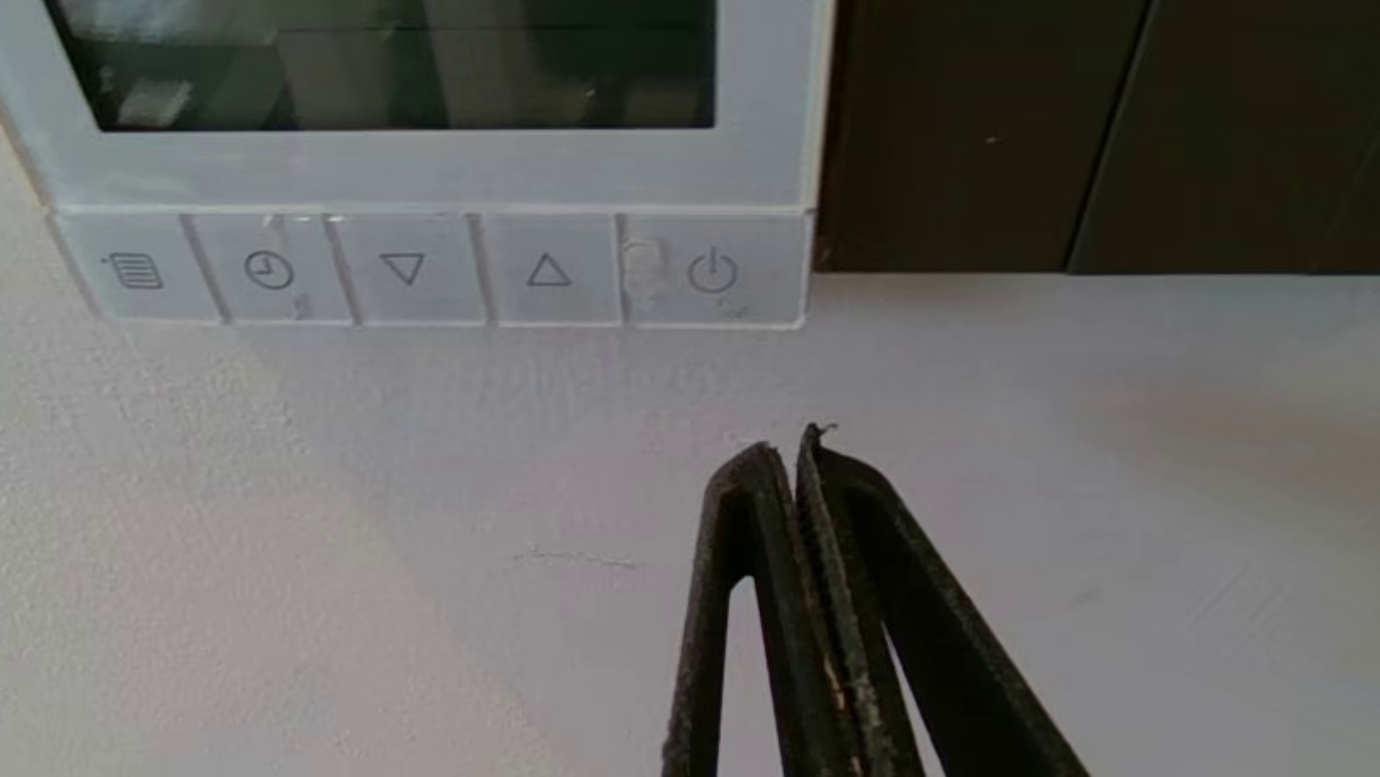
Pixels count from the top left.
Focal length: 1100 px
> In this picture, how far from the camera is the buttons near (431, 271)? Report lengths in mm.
about 123 mm
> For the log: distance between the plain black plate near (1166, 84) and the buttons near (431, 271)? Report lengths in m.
about 0.08 m
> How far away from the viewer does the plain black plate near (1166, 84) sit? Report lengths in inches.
about 4 in
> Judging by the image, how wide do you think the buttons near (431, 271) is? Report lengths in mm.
about 15 mm
